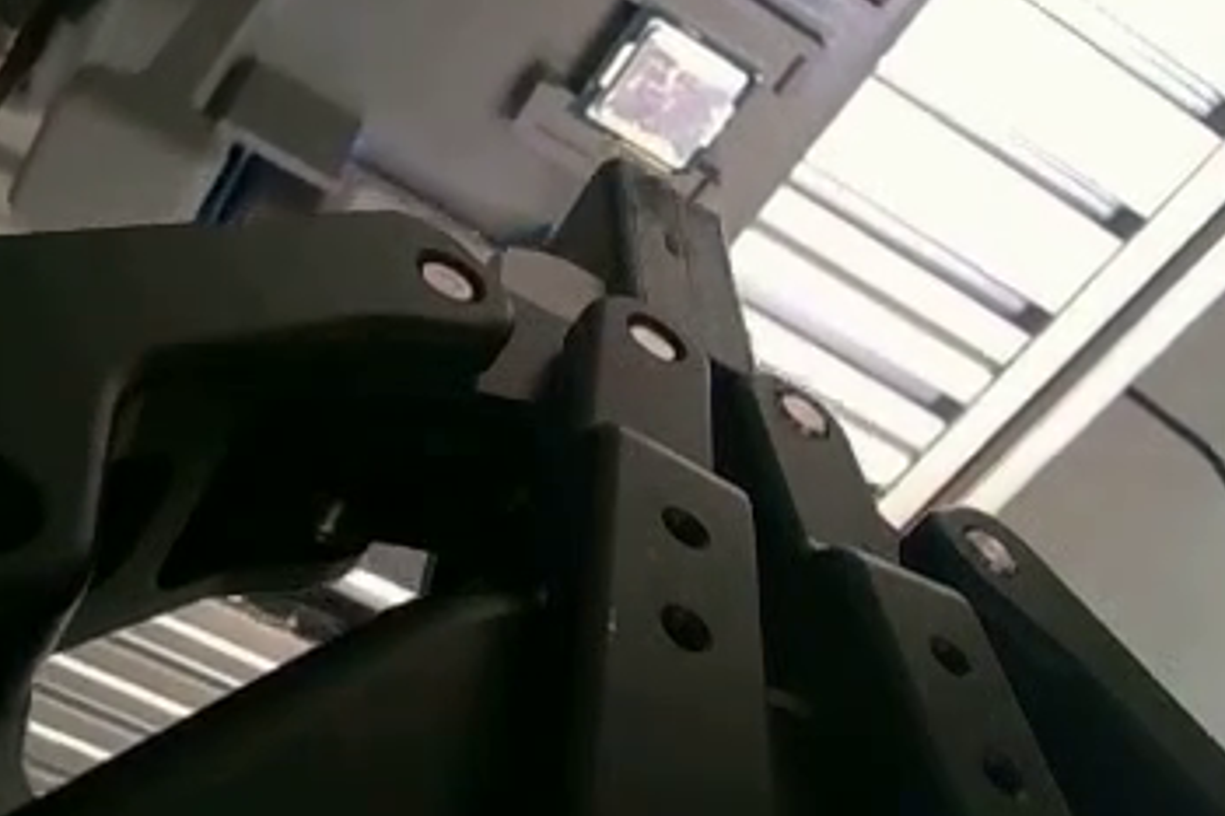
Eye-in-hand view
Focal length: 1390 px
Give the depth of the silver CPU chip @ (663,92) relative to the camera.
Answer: It's about 356 mm away.
